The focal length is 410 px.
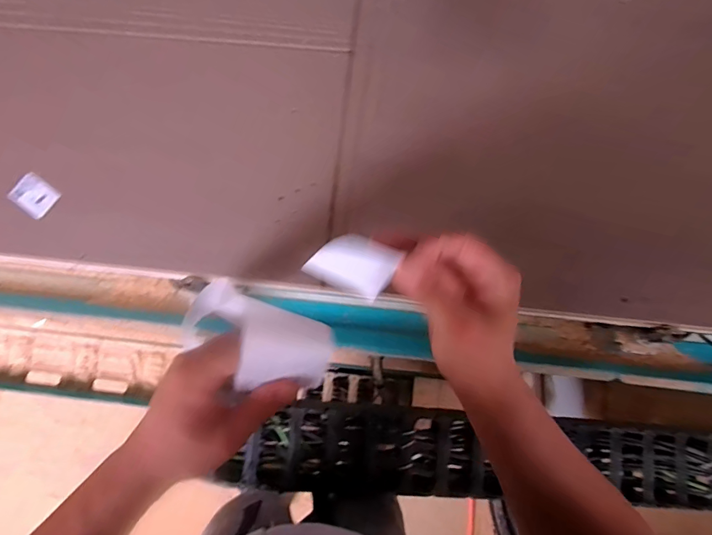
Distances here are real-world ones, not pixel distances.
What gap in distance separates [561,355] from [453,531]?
0.945 meters

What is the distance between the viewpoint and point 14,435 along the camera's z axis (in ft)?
4.700

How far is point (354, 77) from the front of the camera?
0.592 metres

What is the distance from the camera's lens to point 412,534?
138.5 cm

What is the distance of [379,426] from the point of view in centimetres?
75.4

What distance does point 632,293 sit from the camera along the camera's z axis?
2.503ft

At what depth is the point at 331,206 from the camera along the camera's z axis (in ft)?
1.834

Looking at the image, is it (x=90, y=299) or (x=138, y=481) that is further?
(x=90, y=299)

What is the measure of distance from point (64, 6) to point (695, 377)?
4.163 ft

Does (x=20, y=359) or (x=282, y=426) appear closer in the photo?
(x=282, y=426)

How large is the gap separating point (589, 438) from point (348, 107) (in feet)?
2.479

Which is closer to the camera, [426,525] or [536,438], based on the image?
[536,438]

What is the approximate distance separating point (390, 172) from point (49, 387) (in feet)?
4.259

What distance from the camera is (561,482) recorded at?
0.935 feet

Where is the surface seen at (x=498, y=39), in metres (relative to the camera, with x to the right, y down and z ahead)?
(0.241, -0.384, 0.696)

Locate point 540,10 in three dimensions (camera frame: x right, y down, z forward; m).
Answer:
(0.295, -0.409, 0.659)

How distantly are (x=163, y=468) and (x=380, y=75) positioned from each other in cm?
54.9

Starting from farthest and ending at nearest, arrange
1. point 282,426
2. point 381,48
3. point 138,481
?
point 282,426, point 381,48, point 138,481

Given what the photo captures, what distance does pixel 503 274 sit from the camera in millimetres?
265

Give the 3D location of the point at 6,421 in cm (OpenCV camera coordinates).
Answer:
(-122.1, 53.9, 144.2)

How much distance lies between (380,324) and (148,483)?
46.5 centimetres

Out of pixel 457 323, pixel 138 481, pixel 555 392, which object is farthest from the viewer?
pixel 555 392

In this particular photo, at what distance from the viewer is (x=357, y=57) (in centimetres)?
60.1
